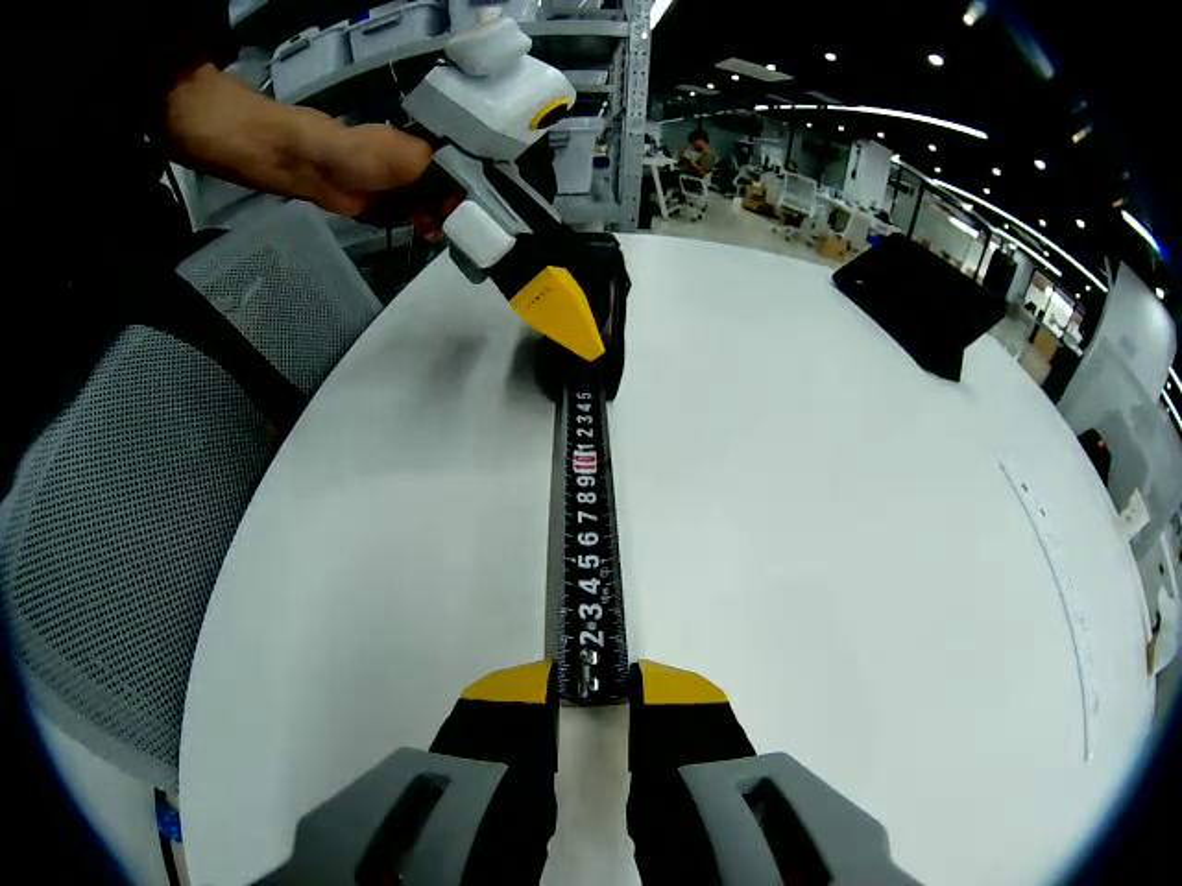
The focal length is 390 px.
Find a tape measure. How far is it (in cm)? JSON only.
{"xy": [588, 637], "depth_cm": 11.5}
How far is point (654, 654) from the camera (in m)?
0.128
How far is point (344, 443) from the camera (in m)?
0.188
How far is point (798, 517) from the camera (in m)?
0.171
